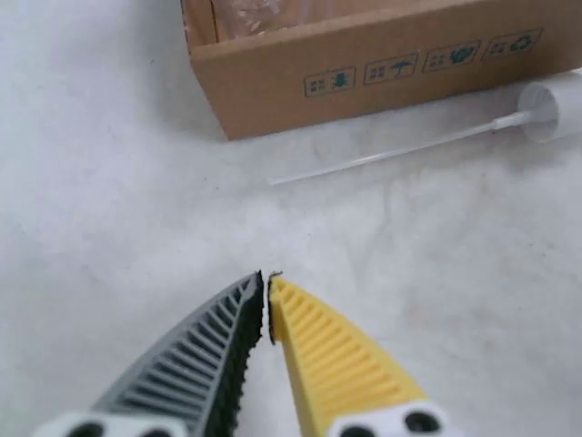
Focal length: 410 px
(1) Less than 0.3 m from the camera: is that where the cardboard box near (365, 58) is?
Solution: yes
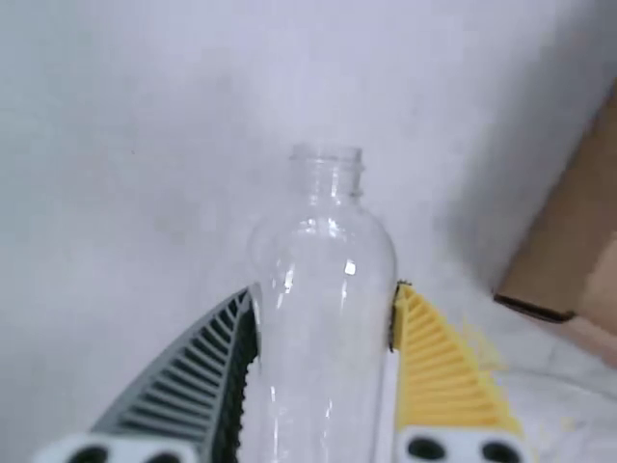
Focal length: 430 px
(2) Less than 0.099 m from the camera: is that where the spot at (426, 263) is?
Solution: no
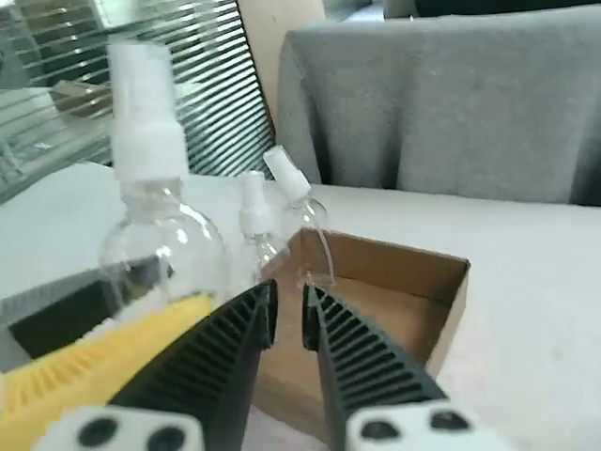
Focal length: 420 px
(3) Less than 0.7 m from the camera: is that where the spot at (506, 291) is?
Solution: yes
